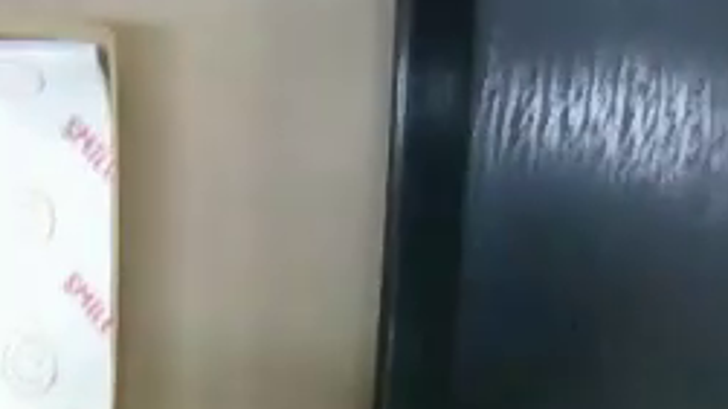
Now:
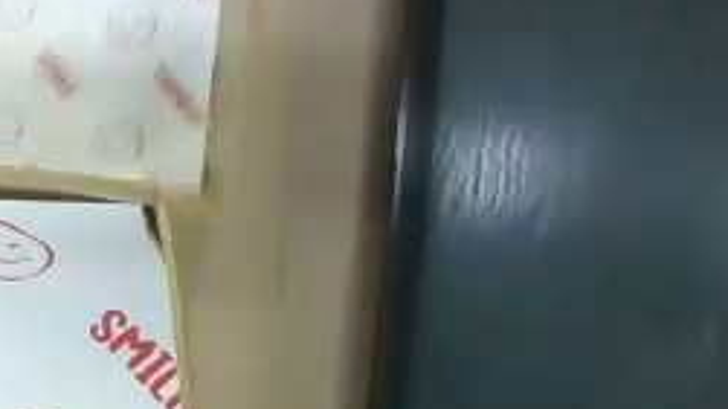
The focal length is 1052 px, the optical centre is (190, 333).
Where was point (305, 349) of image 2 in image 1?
[313, 43]
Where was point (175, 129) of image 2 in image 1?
out of view
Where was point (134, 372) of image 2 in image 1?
moved
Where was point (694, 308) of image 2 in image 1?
out of view
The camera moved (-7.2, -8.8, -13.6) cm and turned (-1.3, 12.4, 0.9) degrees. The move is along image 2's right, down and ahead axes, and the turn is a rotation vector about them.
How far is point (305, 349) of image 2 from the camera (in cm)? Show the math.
In image 1: (313, 43)
Lens distortion: too large to triangulate
Depth: about 40.3 cm
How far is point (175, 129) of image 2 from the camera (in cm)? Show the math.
In image 1: out of view, so can't triangulate
Depth: about 37.8 cm
